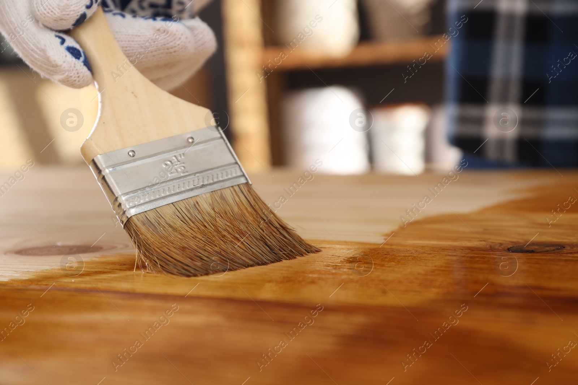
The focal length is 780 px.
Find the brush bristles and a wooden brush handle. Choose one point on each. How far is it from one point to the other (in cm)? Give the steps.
Brush bristles: pixel (212, 235), depth ≈ 33.8 cm
Wooden brush handle: pixel (128, 97), depth ≈ 35.4 cm
Offset in the image plane ≈ 7.3 cm
Depth offset = 35.4 − 33.8 = 1.6 cm
Distance = √(offset in the image plane² + depth offset²) = √(7.3² + 1.6²) = 7.5 cm
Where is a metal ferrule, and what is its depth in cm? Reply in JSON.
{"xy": [167, 171], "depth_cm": 34.3}
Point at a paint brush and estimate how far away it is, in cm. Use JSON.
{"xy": [173, 175], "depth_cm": 34.5}
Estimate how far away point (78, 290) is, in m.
0.298
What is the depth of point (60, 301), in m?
0.293
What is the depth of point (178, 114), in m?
0.360
